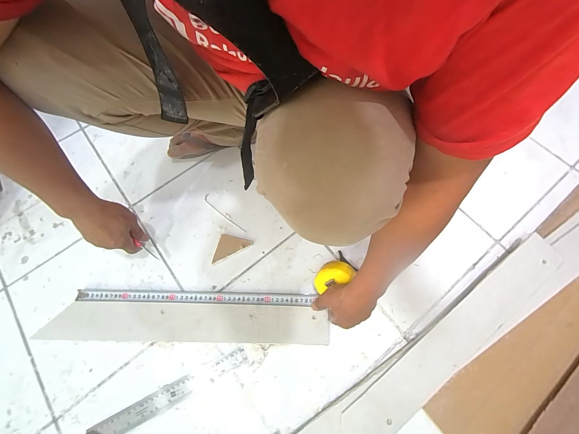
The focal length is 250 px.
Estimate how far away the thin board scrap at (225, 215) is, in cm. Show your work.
Edges: (206, 194), (245, 232)
True size ~ 12.8 cm
Size in pixels = sqrt((245 - 206)**2 + (232 - 194)**2) = 54 px
Depth = focal length * true size / size in pixels = 250 * 12.8 / 54 = 59.3 cm
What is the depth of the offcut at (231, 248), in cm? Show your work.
Edges: (211, 262), (252, 241)
True size ~ 10.2 cm
Size in pixels = sqrt((252 - 211)**2 + (262 - 241)**2) = 46 px
Depth = focal length * true size / size in pixels = 250 * 10.2 / 46 = 55.4 cm
